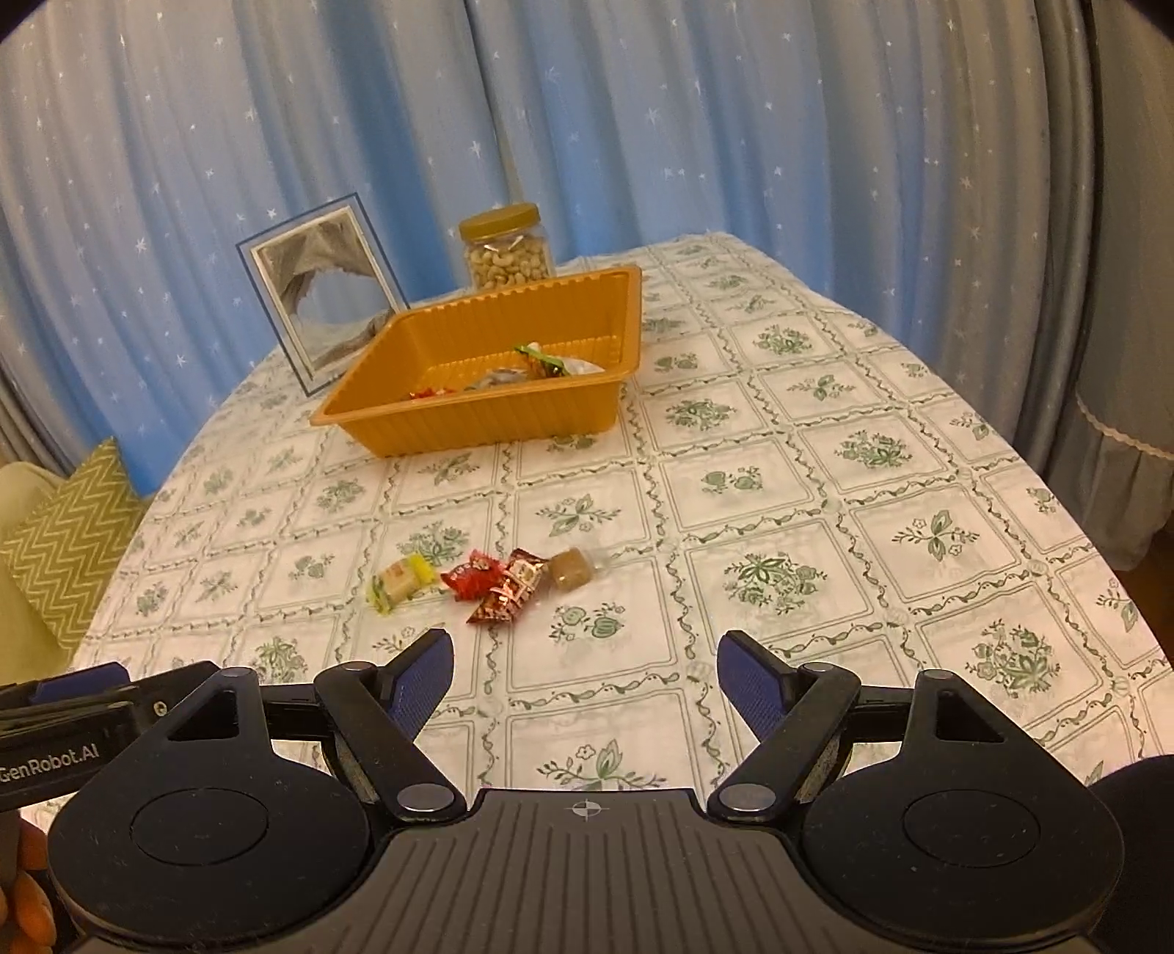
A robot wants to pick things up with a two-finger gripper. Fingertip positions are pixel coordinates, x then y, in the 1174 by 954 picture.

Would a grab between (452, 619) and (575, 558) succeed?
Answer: No

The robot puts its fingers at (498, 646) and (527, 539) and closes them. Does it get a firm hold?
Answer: Yes

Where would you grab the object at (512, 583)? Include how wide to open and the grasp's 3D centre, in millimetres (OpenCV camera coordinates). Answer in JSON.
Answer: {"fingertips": [[496, 637], [529, 545]], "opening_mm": 68, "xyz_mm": [-40, 46, 307]}

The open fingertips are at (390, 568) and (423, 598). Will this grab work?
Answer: Yes

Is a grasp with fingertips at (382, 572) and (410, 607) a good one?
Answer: Yes

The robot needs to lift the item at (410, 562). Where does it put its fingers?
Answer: [[379, 561], [426, 613]]

